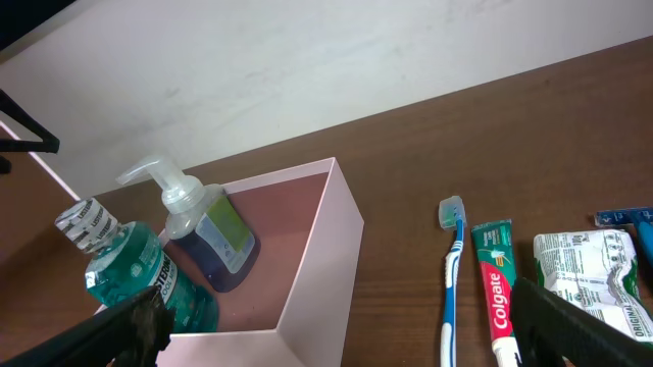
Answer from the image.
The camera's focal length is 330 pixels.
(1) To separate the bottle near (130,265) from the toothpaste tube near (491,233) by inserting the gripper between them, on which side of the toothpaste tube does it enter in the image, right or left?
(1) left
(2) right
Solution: (1) left
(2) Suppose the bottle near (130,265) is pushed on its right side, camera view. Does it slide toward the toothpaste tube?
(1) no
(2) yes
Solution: (1) no
